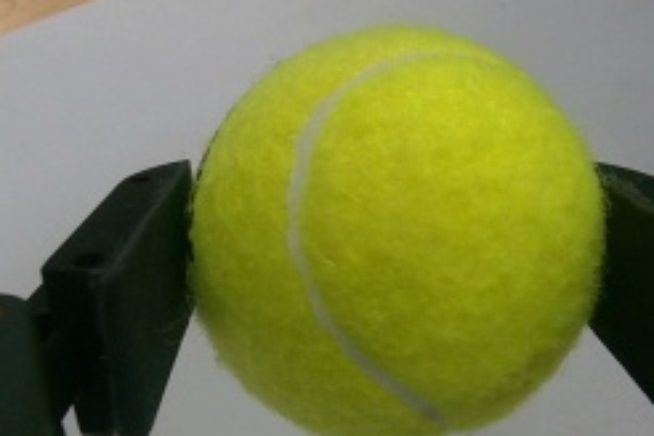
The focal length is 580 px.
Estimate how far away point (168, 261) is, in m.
0.095
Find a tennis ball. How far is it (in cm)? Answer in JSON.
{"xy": [392, 272], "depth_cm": 8.0}
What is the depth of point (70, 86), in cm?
28.5
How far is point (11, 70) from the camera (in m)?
0.287
